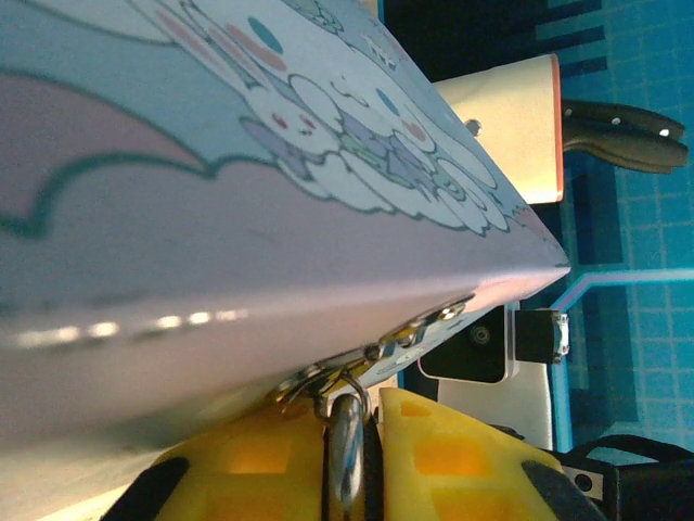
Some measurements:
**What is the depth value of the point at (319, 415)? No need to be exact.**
~8 centimeters

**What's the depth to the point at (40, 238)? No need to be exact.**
~3 centimeters

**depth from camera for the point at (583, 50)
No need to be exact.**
~58 centimeters

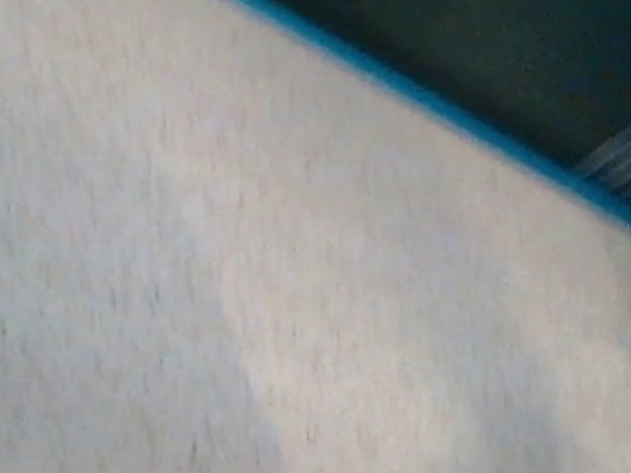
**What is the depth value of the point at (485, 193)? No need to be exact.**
~70 centimeters

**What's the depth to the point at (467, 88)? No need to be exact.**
~75 centimeters

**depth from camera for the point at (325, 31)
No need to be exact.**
~69 centimeters

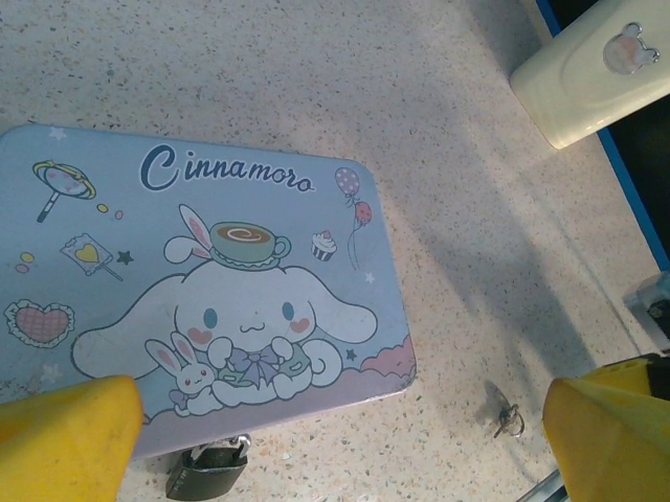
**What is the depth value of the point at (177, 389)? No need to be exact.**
~15 centimeters

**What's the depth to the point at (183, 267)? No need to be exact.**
~17 centimeters

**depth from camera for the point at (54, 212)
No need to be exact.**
~15 centimeters

